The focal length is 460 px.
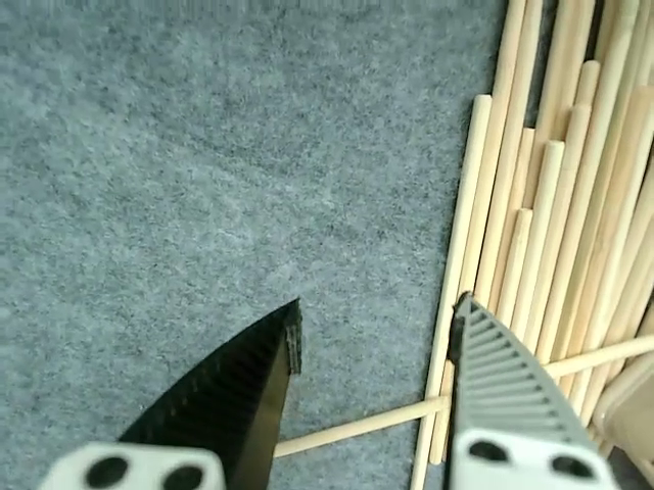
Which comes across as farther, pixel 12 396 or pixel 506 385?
pixel 12 396

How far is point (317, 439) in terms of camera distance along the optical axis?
0.202 m

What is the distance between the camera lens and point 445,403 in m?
0.190

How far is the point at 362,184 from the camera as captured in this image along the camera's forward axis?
0.533 feet

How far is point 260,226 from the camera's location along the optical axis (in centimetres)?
16.9

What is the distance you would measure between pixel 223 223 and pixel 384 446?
0.123 metres

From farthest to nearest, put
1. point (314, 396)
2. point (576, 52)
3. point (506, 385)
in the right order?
point (314, 396) > point (576, 52) > point (506, 385)

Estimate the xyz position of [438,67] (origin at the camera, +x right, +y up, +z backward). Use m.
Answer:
(0.036, 0.057, -0.148)

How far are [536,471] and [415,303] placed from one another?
111mm

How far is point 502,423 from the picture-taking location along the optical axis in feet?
0.267

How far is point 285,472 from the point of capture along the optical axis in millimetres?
214

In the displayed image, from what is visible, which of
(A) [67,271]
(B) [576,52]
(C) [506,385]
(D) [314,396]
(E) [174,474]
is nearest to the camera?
(E) [174,474]

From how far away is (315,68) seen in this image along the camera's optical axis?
14.9cm

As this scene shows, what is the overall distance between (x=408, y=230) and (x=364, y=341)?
0.050 metres

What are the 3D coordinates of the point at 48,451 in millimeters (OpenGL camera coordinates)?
(-127, -95, -211)

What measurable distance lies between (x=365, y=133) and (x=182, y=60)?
63 millimetres

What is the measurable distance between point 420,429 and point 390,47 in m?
0.153

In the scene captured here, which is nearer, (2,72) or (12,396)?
(2,72)

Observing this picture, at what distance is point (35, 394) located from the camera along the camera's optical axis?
19.9 cm

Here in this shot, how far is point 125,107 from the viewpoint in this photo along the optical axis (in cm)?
15.4

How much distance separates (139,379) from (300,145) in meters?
0.121

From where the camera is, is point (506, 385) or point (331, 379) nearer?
point (506, 385)

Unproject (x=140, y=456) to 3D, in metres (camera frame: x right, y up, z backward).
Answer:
(-0.030, -0.034, -0.074)
